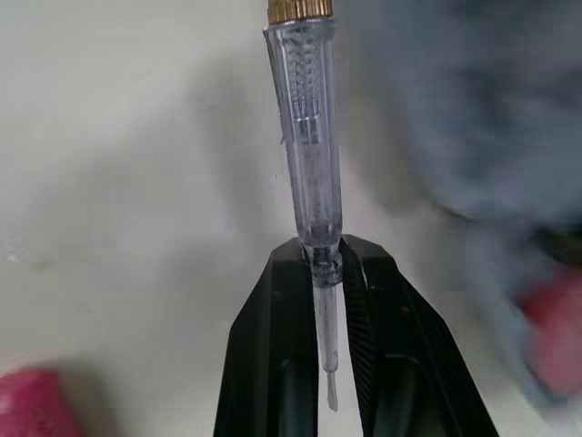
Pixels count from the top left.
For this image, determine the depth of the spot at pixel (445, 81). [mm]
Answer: About 95 millimetres.
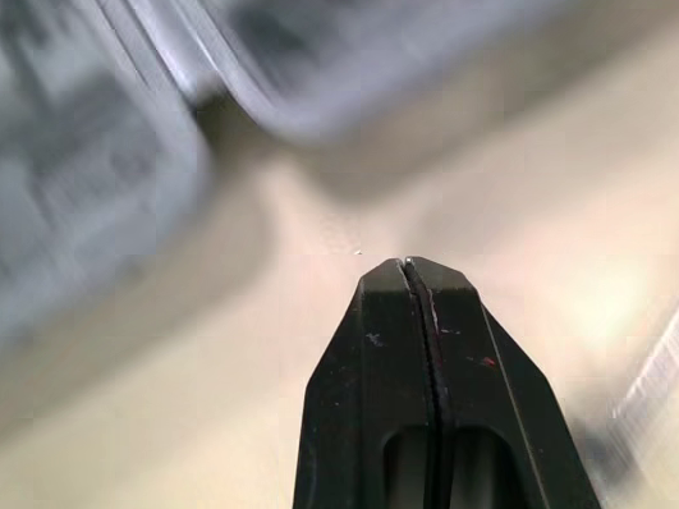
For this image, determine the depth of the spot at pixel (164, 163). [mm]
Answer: About 103 millimetres.
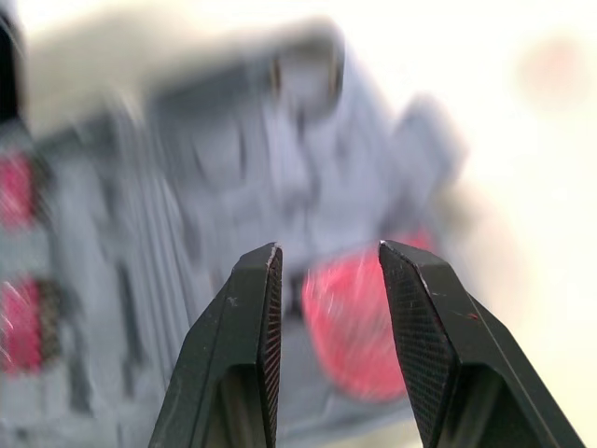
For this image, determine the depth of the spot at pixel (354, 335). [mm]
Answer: About 139 millimetres.
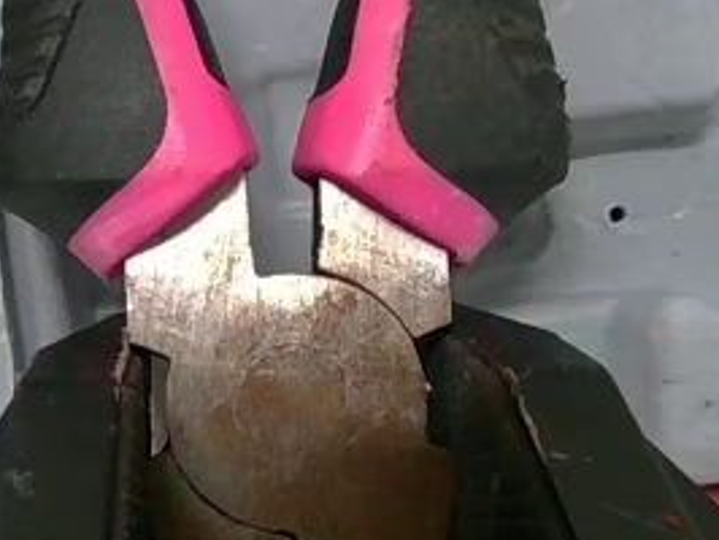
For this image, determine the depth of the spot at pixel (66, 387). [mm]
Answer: About 78 millimetres.
